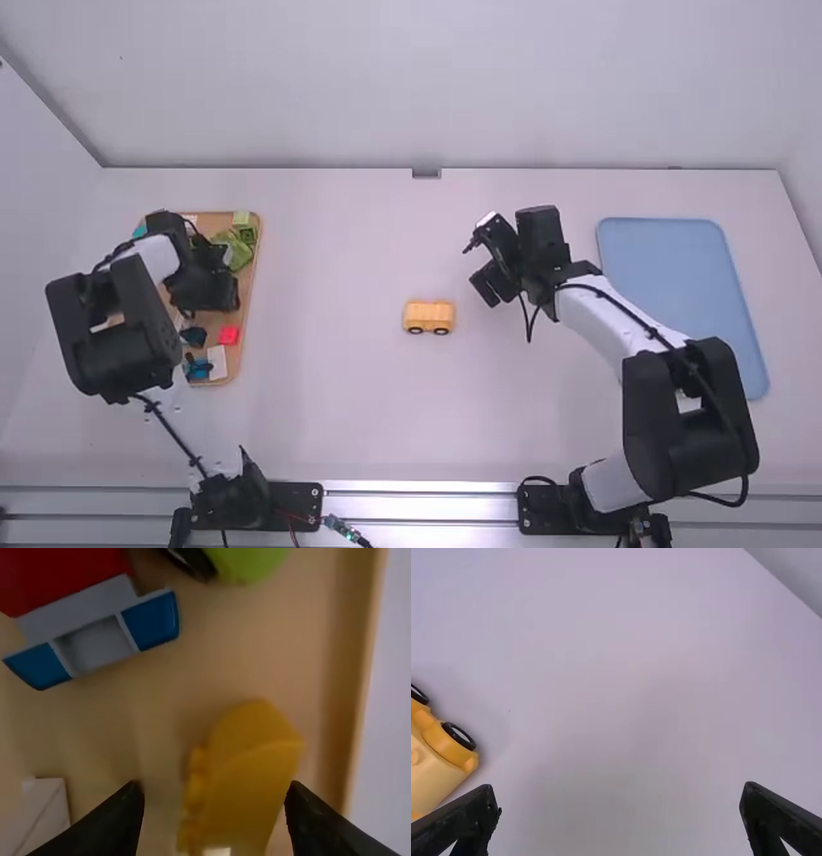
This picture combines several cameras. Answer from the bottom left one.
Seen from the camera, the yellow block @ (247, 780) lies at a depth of 6.3 cm.
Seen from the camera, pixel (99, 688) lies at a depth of 8.6 cm.
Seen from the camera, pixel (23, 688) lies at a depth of 8.5 cm.
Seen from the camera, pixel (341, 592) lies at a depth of 7.8 cm.
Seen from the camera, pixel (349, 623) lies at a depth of 8.1 cm.
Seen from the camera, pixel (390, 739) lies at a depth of 9.8 cm.
